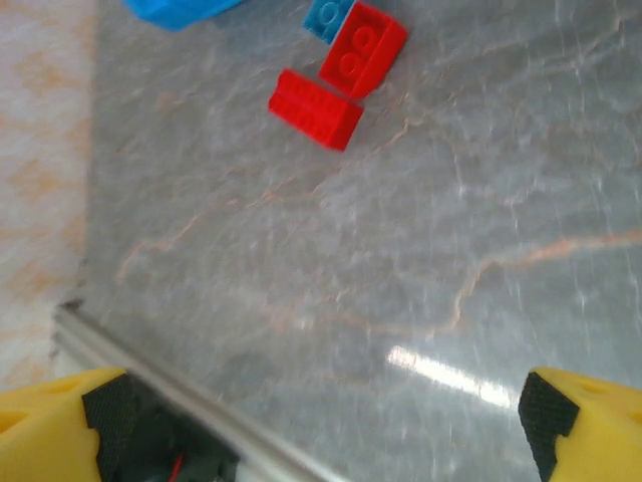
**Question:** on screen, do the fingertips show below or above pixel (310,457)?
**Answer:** above

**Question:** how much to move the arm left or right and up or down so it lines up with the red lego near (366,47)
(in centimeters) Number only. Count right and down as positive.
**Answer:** [2.4, -7.3]

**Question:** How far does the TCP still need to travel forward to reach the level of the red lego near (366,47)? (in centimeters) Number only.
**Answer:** 18.4

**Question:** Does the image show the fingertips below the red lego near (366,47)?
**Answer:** yes

